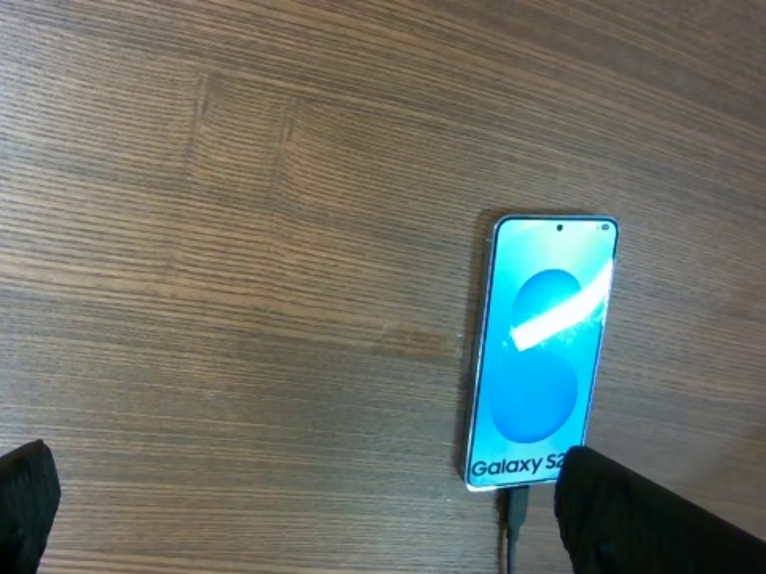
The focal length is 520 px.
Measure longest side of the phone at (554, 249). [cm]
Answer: 14.4
